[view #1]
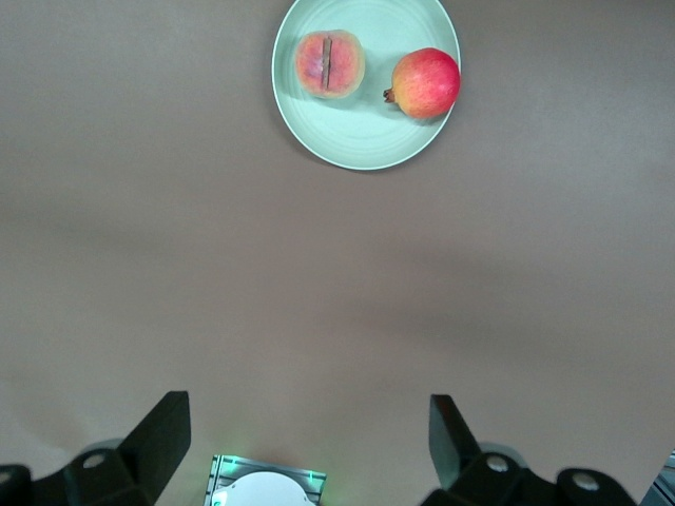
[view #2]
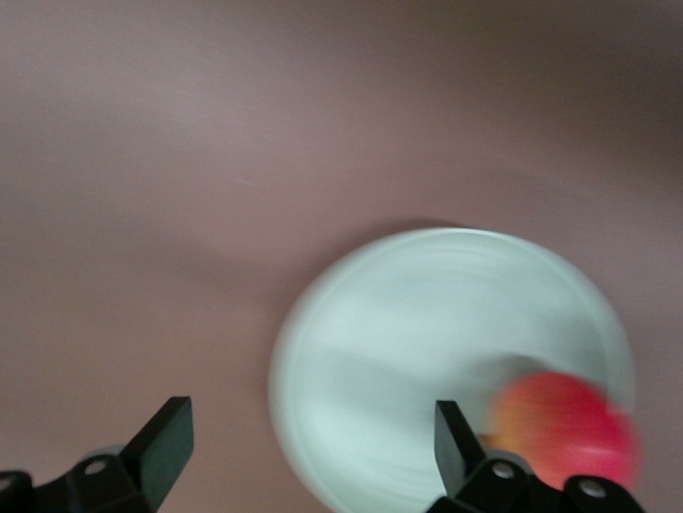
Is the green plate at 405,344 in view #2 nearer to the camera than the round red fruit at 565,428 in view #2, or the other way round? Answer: The round red fruit
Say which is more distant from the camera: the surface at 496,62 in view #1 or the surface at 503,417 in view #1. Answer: The surface at 503,417 in view #1
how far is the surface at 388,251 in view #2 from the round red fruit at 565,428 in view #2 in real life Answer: 14.5 cm
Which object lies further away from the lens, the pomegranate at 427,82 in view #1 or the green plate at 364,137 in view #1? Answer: The green plate
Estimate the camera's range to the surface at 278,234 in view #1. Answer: 57.0 cm
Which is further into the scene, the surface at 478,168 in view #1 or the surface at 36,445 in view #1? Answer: The surface at 36,445 in view #1
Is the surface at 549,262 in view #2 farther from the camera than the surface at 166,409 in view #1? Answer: Yep
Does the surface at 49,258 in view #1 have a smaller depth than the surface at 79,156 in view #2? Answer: Nope
